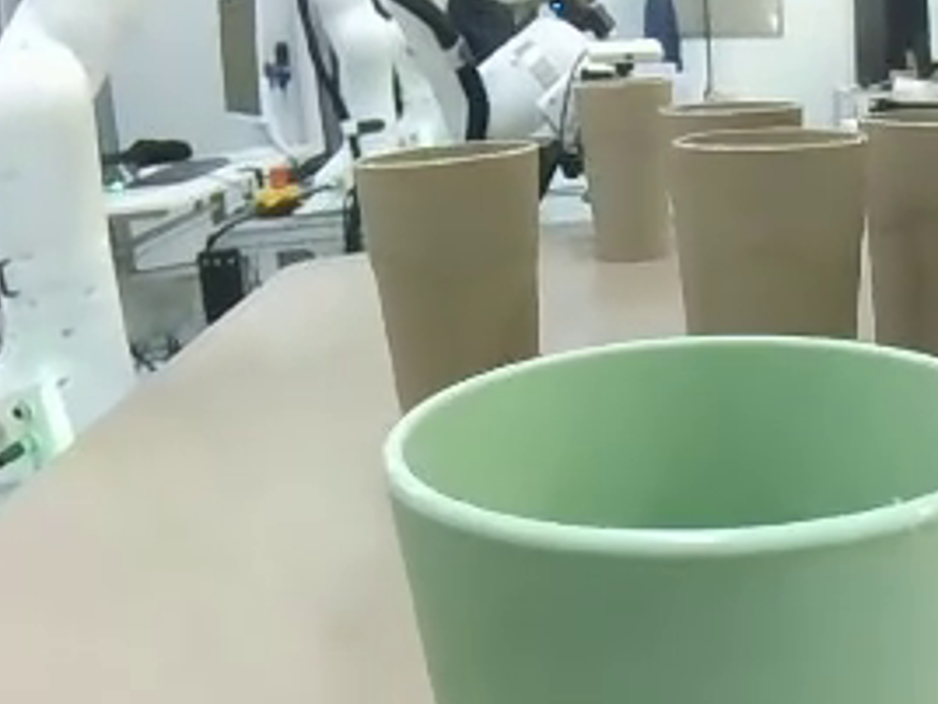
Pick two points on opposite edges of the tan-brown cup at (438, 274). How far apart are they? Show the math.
Real size ≈ 7.6 cm
Edge pixels: (379, 284), (538, 259)
Apparent size = √((538 - 379)² + (284 - 259)²) = 161 px
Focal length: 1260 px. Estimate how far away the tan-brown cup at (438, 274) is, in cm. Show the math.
Distance = focal length · real size / apparent size = 1260 · 7.6 / 161 = 59.5 cm
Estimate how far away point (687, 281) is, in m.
0.570
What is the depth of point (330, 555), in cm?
55.1
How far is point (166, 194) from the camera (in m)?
2.876
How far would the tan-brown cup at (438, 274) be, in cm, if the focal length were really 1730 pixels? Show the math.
Distance = focal length · real size / apparent size = 1730 · 7.6 / 161 = 81.7 cm
